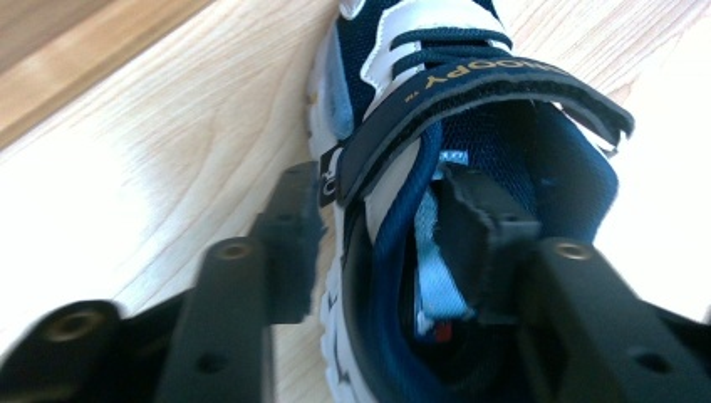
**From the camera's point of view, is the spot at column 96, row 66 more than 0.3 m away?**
no

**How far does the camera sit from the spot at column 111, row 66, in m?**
Roughly 0.168 m.

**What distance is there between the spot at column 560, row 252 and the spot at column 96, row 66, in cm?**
Somewhere around 19.7 cm.

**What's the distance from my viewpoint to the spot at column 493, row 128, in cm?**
Roughly 12.7 cm from the viewpoint.

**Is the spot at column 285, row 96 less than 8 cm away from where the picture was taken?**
no

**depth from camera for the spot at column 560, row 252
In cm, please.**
The camera is 7.3 cm from the spot at column 560, row 252.

